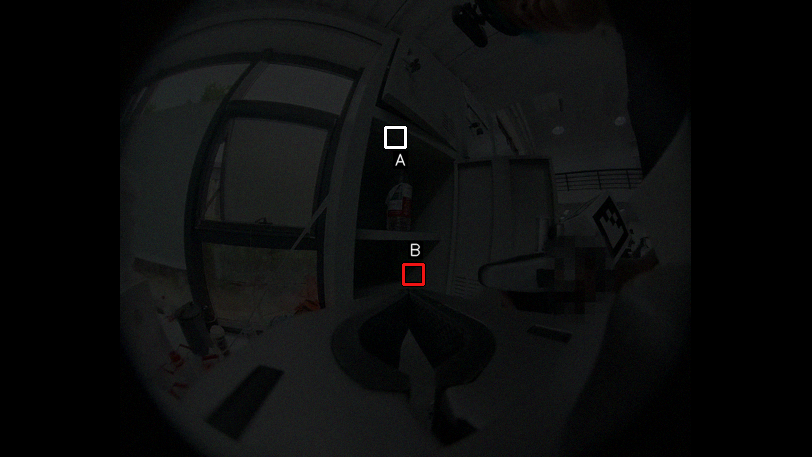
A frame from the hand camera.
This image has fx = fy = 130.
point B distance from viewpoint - 488 mm
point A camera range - 260 mm
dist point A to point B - 440 mm
